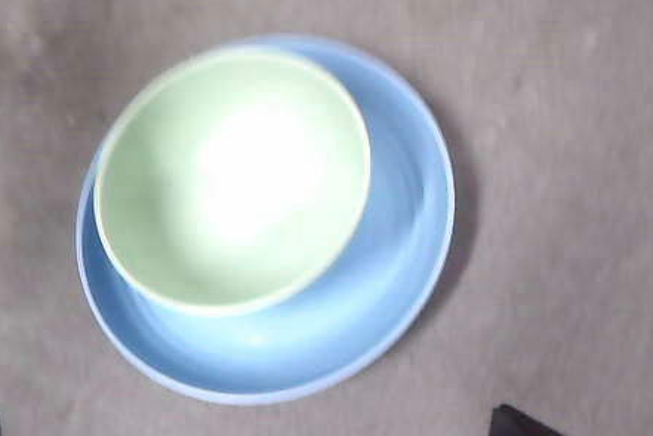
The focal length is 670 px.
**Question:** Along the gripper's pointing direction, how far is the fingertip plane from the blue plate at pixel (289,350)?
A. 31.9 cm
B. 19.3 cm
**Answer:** B

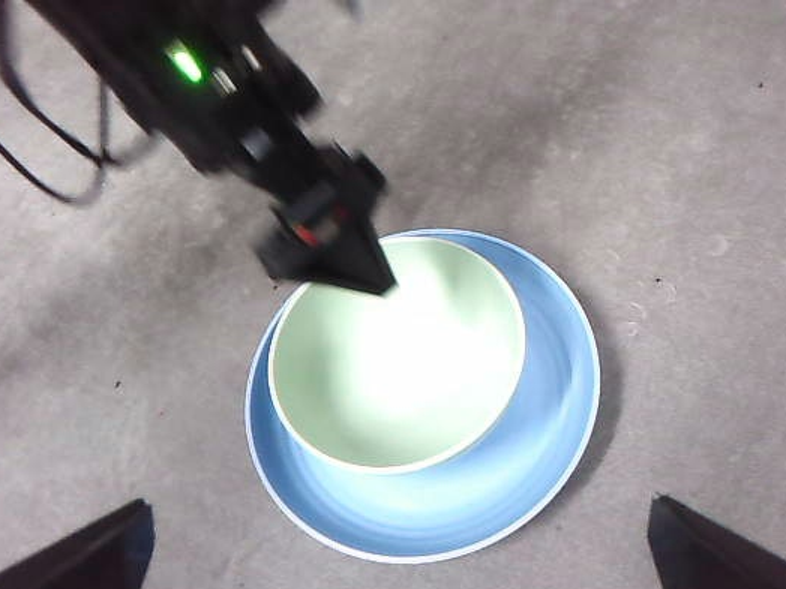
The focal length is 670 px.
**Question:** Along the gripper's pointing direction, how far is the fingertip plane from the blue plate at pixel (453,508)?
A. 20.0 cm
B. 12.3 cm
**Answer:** A

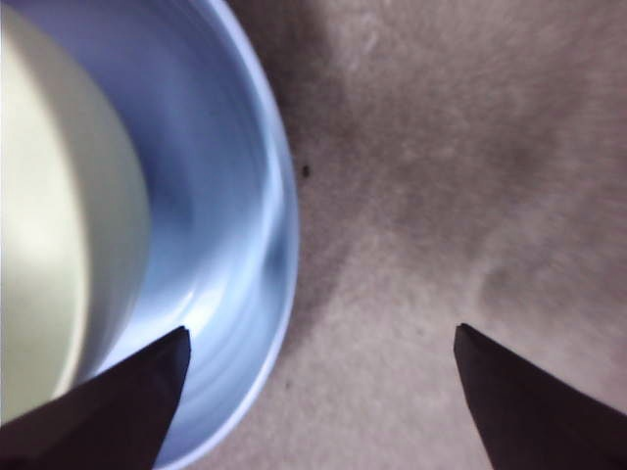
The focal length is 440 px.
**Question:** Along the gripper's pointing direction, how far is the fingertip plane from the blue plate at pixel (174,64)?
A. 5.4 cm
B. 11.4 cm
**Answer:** A

